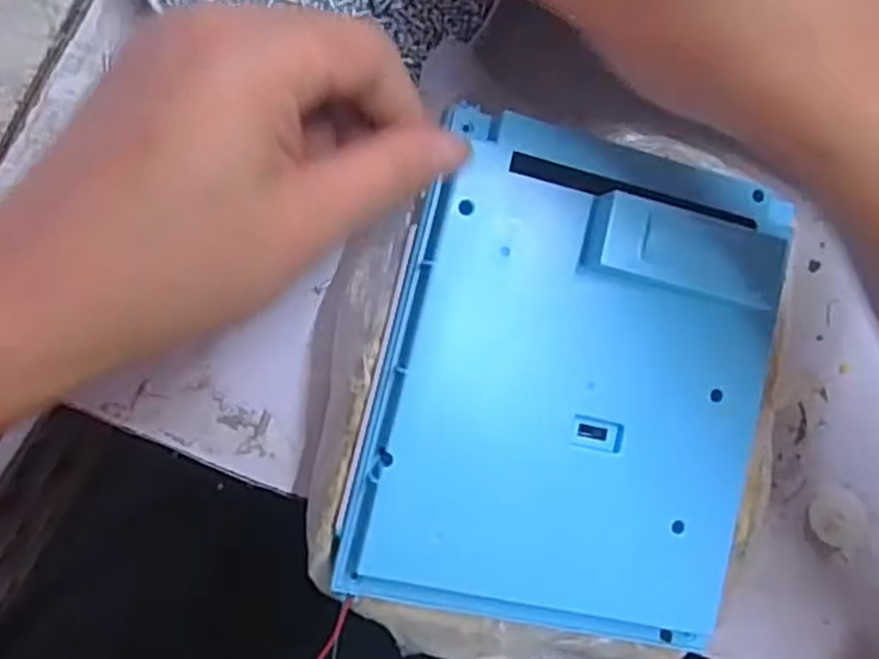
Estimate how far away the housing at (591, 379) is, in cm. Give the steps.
Edge pixels: (619, 145), (515, 623)
True size ≈ 15.5 cm
Apparent size = √((619 − 515)² + (623 − 145)²) = 489 px
Focal length ≈ 780 px
Depth = focal length × true size ÷ apparent size = 780 × 15.5 ÷ 489 = 24.7 cm
